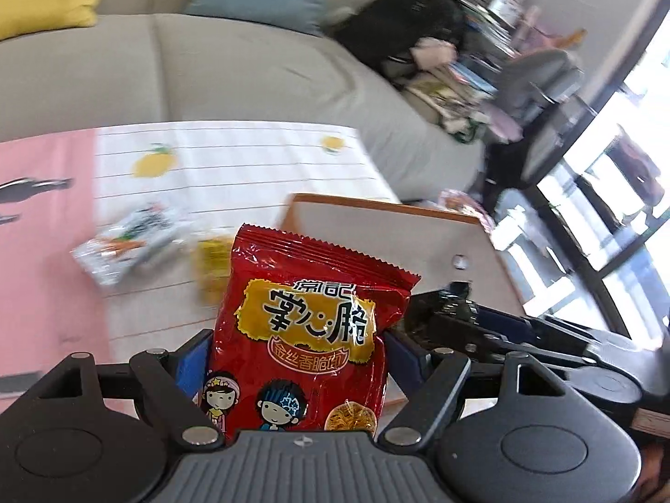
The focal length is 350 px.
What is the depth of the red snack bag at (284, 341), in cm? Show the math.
Actual span ≈ 6.9 cm
Endpoints: (216, 326), (385, 363)
Apparent span = √((385 − 216)² + (363 − 326)²) = 173 px
Depth = focal length × actual span ÷ apparent span = 350 × 6.9 ÷ 173 = 14.0 cm
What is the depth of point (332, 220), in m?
0.38
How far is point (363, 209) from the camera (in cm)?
37.6
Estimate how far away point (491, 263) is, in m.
0.43
